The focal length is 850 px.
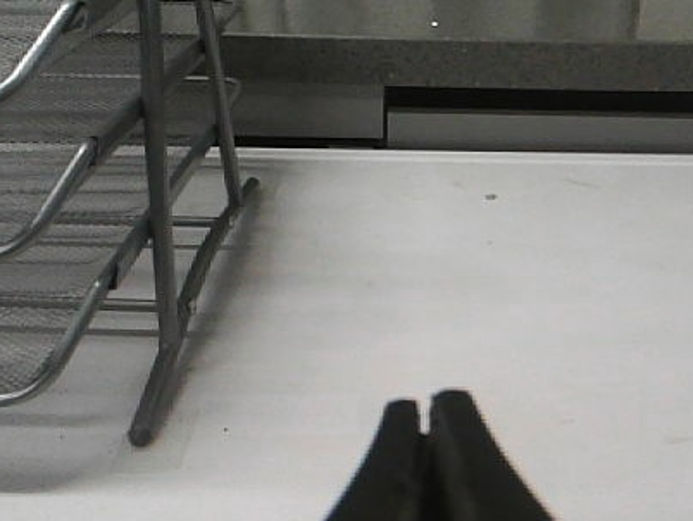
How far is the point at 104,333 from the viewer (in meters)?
0.473

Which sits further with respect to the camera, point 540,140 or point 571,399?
point 540,140

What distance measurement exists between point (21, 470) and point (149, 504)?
63 millimetres

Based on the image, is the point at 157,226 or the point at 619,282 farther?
the point at 619,282

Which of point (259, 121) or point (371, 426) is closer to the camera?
point (371, 426)

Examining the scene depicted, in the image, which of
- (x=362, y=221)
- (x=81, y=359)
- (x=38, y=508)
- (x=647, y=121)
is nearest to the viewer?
(x=38, y=508)

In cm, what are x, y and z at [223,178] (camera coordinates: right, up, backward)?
(-9.0, 6.1, -63.4)

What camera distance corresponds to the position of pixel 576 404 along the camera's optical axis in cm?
40.8

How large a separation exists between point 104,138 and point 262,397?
145mm

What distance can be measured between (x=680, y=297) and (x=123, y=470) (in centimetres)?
32.0

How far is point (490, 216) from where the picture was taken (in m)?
0.589

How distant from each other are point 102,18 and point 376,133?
364 millimetres

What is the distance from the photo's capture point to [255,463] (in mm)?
382

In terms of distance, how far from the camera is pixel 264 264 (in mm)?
537

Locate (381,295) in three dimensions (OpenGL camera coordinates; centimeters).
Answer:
(2.1, -2.1, -50.1)

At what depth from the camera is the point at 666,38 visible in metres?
0.634

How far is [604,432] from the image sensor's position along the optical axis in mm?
389

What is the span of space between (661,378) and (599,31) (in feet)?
1.113

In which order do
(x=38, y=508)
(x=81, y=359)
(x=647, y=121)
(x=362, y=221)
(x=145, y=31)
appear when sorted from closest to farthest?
1. (x=38, y=508)
2. (x=145, y=31)
3. (x=81, y=359)
4. (x=362, y=221)
5. (x=647, y=121)

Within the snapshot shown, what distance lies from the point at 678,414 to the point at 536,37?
0.353 m

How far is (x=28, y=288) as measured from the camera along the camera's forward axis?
49.9cm

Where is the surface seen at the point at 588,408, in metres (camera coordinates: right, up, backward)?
(0.117, -0.071, -0.406)

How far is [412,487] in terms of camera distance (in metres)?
0.088
